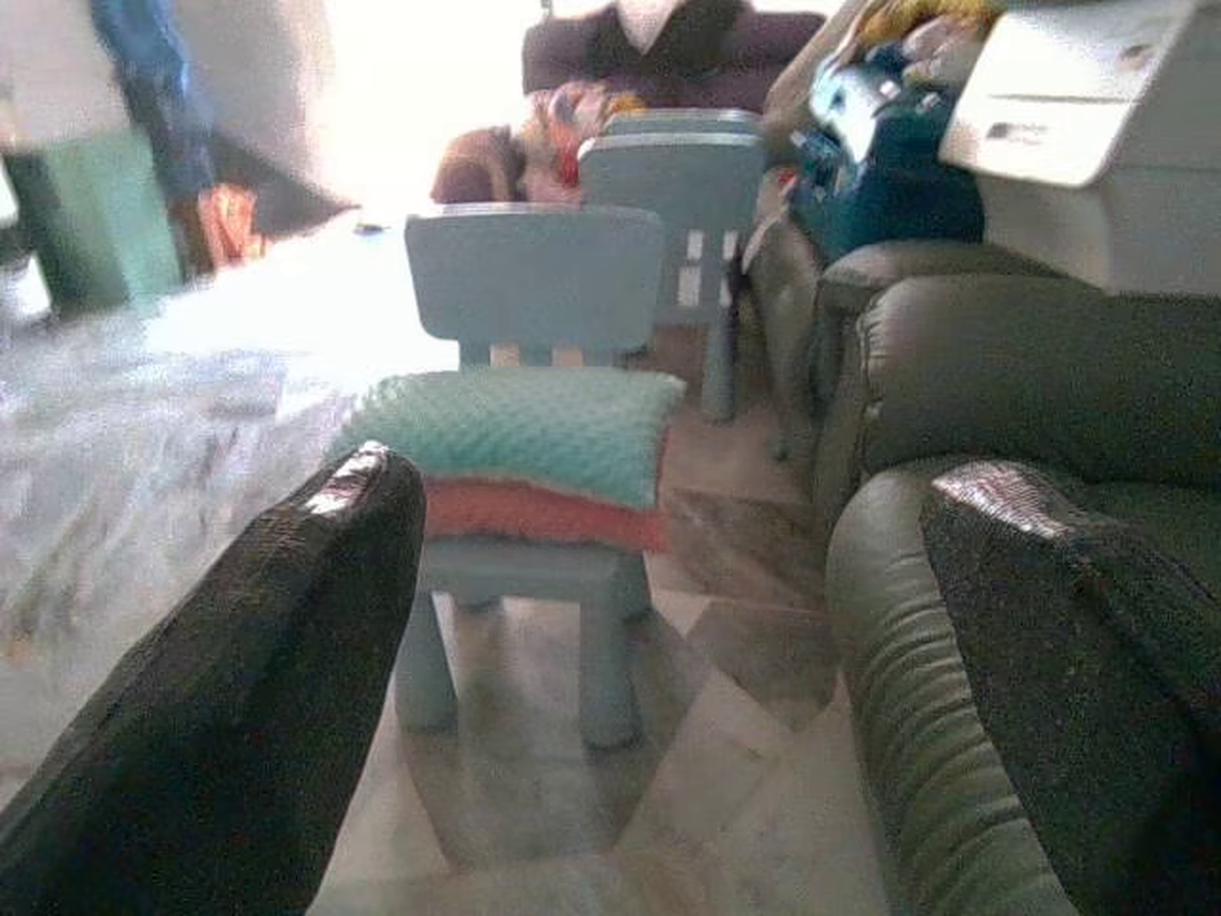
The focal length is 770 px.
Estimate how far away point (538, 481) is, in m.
0.91
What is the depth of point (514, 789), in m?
1.01
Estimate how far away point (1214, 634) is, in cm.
6.2
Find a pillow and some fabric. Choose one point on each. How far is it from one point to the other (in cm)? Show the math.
Pillow: at (565, 430), depth ≈ 91.5 cm
Fabric: at (464, 506), depth ≈ 95.3 cm
Offset in the image plane ≈ 15.8 cm
Depth offset = 95.3 - 91.5 = 3.8 cm
Distance = sqrt(offset in the image plane^2 + depth offset^2) = sqrt(15.8^2 + 3.8^2) = 16.3 cm
